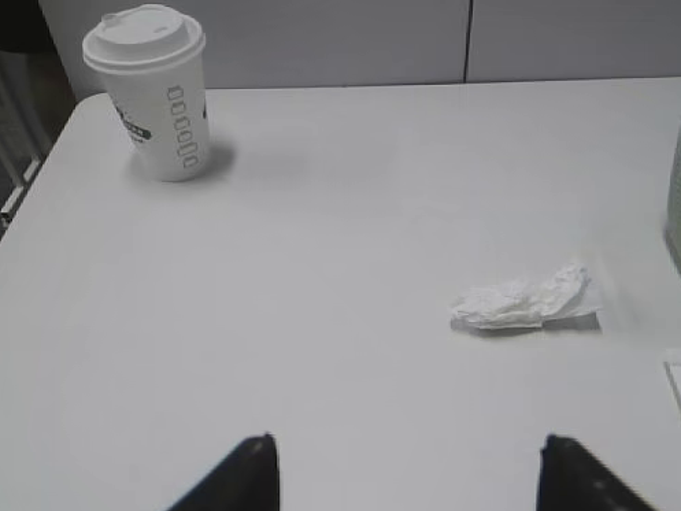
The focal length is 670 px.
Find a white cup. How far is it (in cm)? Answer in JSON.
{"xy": [143, 48], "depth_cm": 49.2}
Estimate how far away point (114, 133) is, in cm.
63.2
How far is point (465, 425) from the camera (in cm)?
41.2
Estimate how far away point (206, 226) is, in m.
0.541
